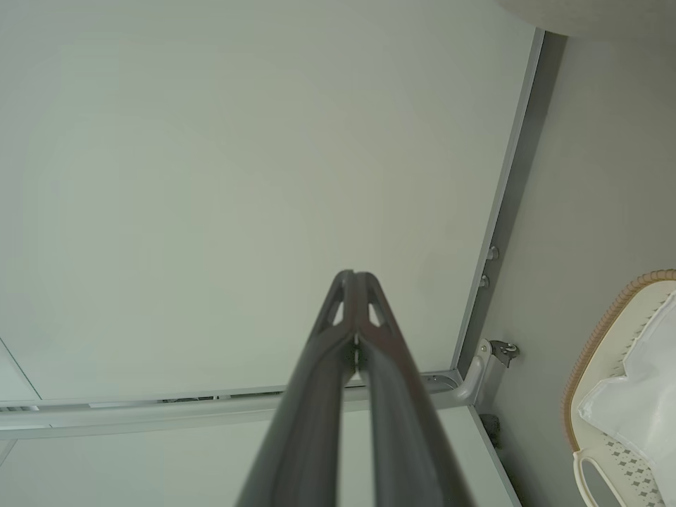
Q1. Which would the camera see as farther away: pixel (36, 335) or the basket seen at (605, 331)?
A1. pixel (36, 335)

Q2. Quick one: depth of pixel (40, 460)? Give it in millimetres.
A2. 746

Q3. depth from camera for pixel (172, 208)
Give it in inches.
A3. 27.2

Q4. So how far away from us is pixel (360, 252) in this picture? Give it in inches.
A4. 31.1

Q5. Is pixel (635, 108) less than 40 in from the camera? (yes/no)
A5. Yes.

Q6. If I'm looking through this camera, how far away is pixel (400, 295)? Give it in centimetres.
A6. 86.3

